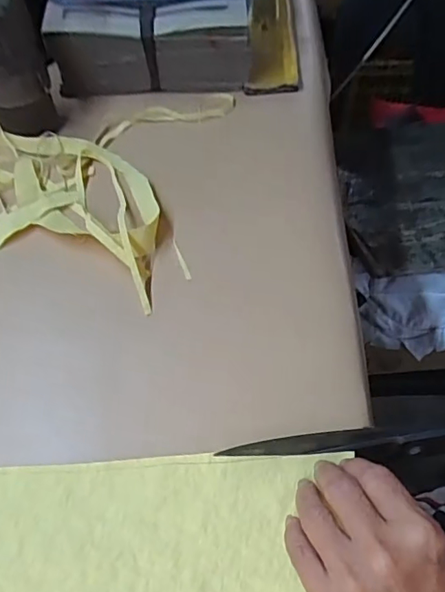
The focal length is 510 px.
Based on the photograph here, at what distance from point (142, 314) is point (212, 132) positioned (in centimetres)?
18.9

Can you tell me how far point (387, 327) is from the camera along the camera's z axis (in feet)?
1.997

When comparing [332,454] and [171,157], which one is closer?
[332,454]

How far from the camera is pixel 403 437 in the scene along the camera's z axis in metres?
0.269

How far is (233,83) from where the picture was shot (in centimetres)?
50.3

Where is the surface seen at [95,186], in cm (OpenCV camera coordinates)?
(-9.7, -7.6, 43.9)

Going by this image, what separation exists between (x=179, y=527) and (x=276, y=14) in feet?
1.593

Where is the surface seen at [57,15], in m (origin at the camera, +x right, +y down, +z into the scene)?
(-0.124, -0.201, 0.468)

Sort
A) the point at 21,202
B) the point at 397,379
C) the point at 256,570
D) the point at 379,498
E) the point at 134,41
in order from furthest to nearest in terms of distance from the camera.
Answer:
the point at 397,379
the point at 134,41
the point at 21,202
the point at 256,570
the point at 379,498

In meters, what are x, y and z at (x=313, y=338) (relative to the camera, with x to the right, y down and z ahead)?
(0.064, 0.033, 0.355)

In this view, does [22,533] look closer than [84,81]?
Yes

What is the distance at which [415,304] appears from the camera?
598 mm

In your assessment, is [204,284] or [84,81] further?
[84,81]

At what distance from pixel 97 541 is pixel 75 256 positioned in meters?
0.206

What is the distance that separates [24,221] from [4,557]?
0.242m

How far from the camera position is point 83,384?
1.082 feet

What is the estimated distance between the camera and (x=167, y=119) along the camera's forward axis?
48.4cm

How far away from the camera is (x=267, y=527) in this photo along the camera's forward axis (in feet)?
0.854

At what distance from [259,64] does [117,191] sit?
19.0cm

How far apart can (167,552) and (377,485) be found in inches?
4.72

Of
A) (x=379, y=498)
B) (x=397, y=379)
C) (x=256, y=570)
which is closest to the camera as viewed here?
(x=379, y=498)

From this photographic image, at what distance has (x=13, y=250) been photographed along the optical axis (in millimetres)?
394

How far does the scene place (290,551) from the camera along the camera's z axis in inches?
9.00
